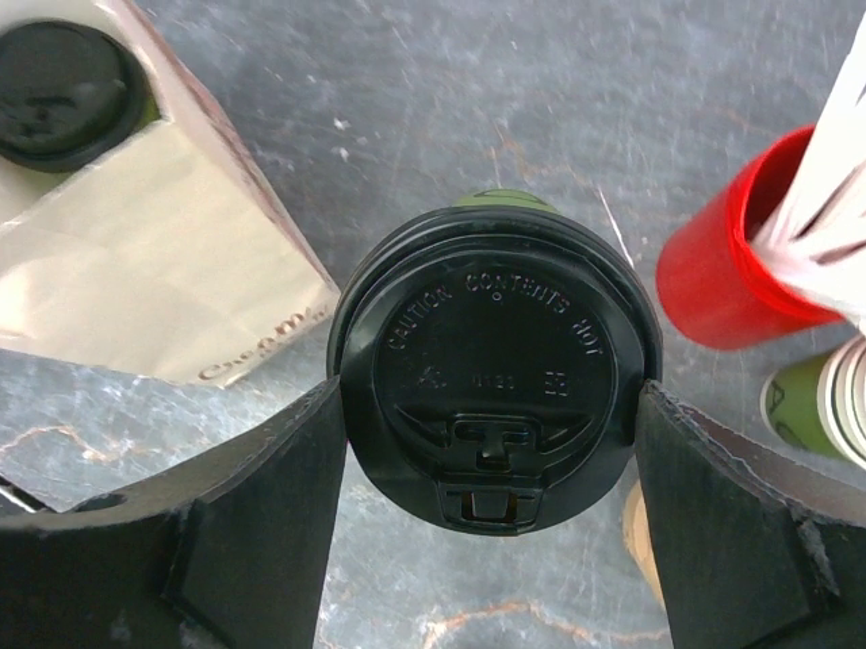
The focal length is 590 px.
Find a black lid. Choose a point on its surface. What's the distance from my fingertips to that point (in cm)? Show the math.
Where the fingertips would meet: pixel (491, 392), depth: about 15.0 cm
Black lid: pixel (494, 337), depth: about 13.9 cm
Forward = object depth - fingertip depth = 13.9 - 15.0 = -1.1 cm
Right of the fingertips: about 0.1 cm
Down from the fingertips: about -1.4 cm
Straight-line distance = sqrt(forward^2 + right^2 + down^2) = sqrt((-1.1)^2 + 0.1^2 + (-1.4)^2) = 1.8 cm
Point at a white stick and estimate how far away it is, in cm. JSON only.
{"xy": [845, 87], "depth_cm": 28.9}
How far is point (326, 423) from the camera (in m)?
0.12
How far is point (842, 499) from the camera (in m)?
0.07
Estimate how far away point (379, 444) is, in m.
0.15
